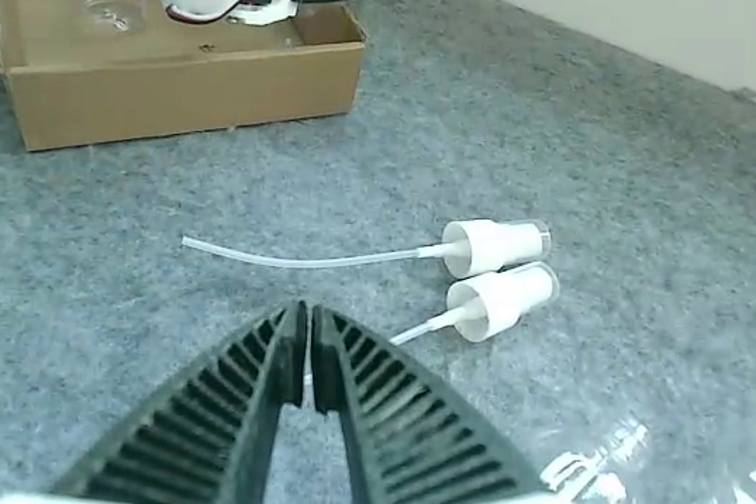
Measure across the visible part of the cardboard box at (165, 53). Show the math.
Actual size ≈ 15.4 cm
Edges: (0, 72), (361, 31)
Apparent size = √((361 − 0)² + (72 − 31)²) = 363 px
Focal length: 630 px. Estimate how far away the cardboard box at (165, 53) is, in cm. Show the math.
Depth = focal length × actual size ÷ apparent size = 630 × 15.4 ÷ 363 = 26.7 cm
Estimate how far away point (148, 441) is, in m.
0.087
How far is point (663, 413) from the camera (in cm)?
22.8
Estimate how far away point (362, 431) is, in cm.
9.3
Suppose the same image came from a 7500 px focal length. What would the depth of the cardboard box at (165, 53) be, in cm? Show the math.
Depth = focal length × actual size ÷ apparent size = 7500 × 15.4 ÷ 363 = 318.2 cm
